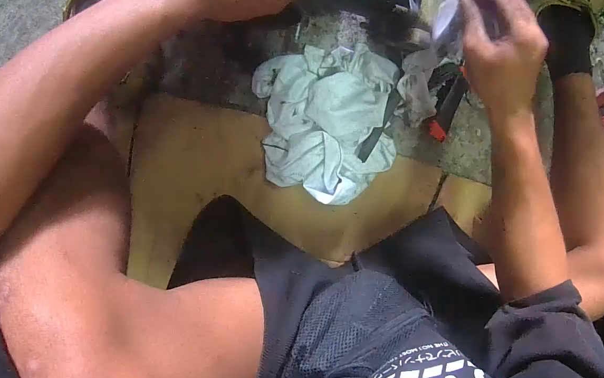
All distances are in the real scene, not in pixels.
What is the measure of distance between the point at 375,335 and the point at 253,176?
27.3 centimetres

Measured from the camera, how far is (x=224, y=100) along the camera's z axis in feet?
1.410

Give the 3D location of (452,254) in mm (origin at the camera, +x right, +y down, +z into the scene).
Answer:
(223, 99, 442)

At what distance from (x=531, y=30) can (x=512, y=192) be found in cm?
15.6

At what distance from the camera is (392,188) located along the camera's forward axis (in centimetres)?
48.7

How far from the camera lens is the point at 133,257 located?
1.573 feet

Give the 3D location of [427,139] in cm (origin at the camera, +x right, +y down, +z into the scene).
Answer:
(19.1, -7.8, 47.2)

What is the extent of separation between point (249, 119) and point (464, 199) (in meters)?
0.371

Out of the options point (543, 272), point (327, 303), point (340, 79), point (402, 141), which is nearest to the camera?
point (543, 272)

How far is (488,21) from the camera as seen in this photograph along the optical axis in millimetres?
239

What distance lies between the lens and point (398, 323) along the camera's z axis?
1.003ft

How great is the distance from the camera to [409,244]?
46.9cm

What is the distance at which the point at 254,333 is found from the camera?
0.264m

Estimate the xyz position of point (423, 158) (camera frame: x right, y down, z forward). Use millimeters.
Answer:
(187, -48, 480)

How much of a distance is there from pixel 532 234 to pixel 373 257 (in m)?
0.256

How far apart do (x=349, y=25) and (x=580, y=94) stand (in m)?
0.361

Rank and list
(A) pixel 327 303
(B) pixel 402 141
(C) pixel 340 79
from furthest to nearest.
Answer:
(B) pixel 402 141, (C) pixel 340 79, (A) pixel 327 303

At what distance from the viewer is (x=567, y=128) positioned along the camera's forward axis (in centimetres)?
35.0

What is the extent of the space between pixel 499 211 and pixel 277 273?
24.9 centimetres

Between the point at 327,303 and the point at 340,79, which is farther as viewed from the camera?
the point at 340,79

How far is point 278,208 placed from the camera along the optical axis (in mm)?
486

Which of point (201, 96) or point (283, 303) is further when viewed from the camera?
point (201, 96)
